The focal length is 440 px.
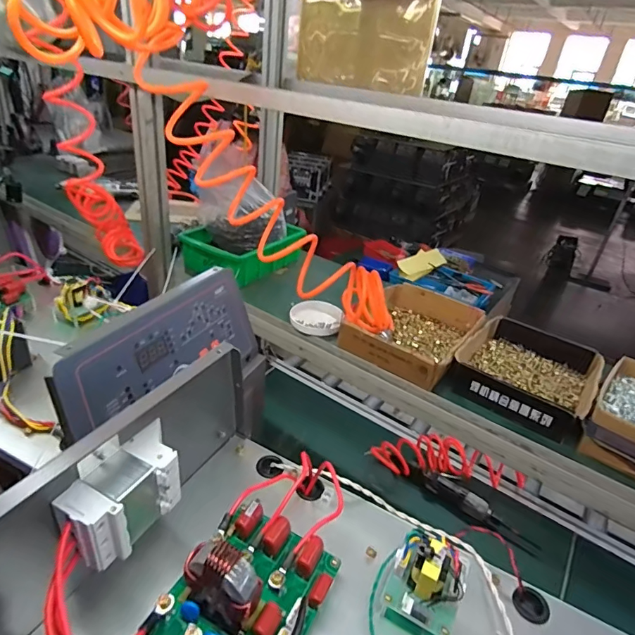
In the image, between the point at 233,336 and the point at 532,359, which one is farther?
the point at 532,359

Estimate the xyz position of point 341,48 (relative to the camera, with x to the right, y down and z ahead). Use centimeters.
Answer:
(5.9, -67.9, 109.8)

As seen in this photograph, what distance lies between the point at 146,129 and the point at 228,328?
440 millimetres

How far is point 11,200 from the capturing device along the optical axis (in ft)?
3.775

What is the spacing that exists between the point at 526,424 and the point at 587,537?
55.4cm

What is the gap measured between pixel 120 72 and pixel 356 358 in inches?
24.69

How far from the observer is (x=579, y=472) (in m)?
0.570

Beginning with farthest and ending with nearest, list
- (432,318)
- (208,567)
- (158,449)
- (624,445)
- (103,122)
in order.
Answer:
1. (103,122)
2. (432,318)
3. (624,445)
4. (158,449)
5. (208,567)

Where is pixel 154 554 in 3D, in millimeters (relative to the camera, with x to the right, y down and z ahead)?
(-160, 233, 428)

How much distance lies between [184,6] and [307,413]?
3.030 feet

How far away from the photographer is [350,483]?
0.454 meters

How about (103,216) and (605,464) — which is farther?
(103,216)

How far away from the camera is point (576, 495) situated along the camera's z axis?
0.576m

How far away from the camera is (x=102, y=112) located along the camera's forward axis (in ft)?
6.621

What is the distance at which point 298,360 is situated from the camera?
4.674 ft

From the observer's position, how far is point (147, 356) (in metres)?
0.467

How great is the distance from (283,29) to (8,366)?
860 millimetres

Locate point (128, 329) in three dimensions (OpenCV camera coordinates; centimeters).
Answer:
(-19.4, 1.2, 44.7)

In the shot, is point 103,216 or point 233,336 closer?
point 233,336

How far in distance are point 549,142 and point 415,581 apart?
411 millimetres

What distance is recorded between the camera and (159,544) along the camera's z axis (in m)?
0.431

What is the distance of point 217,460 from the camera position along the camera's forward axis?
0.482 m

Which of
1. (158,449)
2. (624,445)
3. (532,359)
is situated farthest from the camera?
(532,359)
